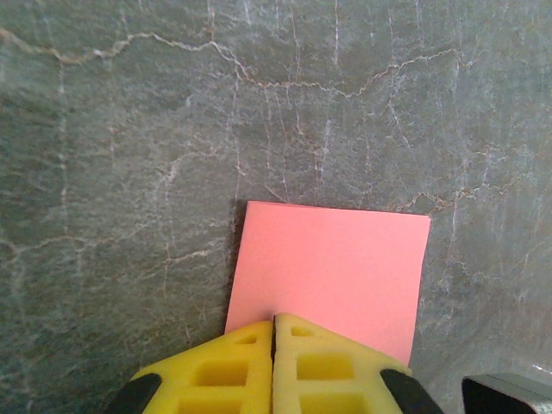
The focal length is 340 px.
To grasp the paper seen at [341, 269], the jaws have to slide right.
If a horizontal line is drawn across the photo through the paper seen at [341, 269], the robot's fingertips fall below it.
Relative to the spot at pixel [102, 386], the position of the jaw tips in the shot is higher.
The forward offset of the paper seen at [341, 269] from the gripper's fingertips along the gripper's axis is 0.8 in.
